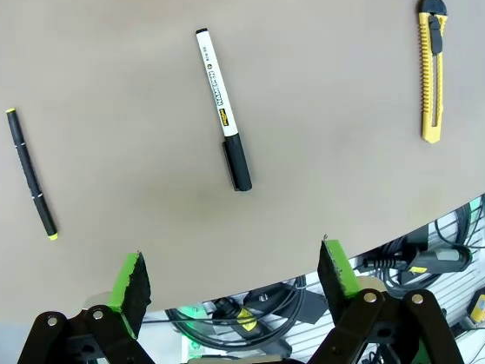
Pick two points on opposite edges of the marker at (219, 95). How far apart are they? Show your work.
True size ≈ 13.5 cm
Opposite edges: (203, 29), (243, 190)
Size in pixels = sqrt((243 - 203)^2 + (190 - 29)^2) = 166 px
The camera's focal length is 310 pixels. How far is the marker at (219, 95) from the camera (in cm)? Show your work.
Depth = focal length * true size / size in pixels = 310 * 13.5 / 166 = 25.2 cm
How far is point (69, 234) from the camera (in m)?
0.287
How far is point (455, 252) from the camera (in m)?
0.433
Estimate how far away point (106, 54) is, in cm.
23.9
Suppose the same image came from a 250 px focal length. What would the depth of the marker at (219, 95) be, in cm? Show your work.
Depth = focal length * true size / size in pixels = 250 * 13.5 / 166 = 20.3 cm
